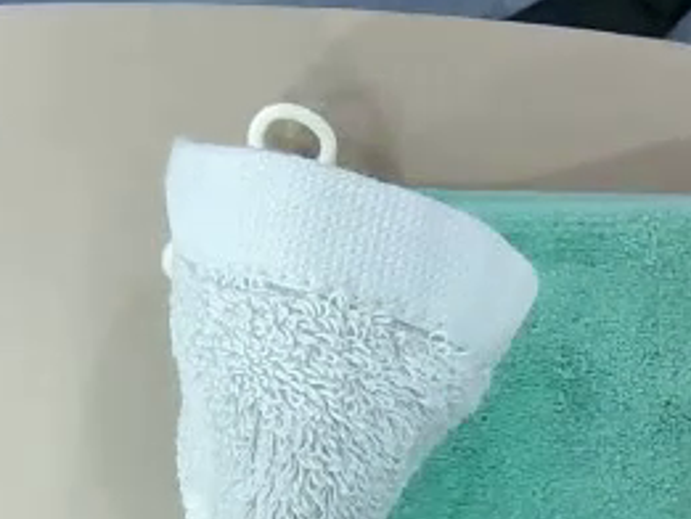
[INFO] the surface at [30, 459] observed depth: 33.8 cm
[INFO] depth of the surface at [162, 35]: 31.8 cm
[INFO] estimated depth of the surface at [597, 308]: 27.4 cm
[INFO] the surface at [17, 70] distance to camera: 33.1 cm
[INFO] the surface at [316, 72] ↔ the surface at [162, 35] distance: 5.6 cm
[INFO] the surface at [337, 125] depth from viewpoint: 30.5 cm
